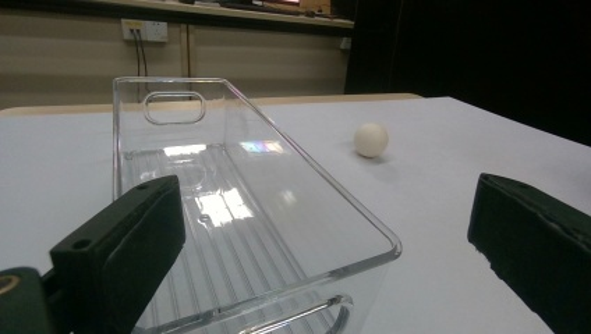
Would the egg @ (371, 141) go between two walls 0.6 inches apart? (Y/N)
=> N
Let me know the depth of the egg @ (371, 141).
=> In camera coordinates, the egg @ (371, 141) has a depth of 34 centimeters.
